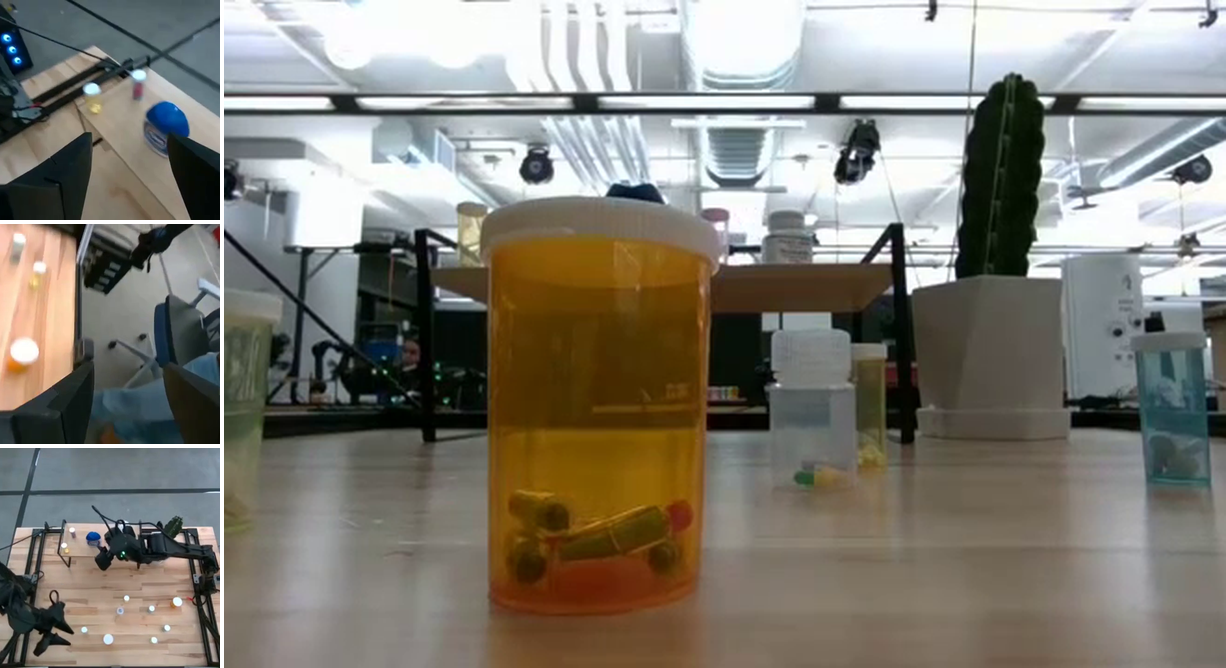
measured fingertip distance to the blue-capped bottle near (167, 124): 6.8 in
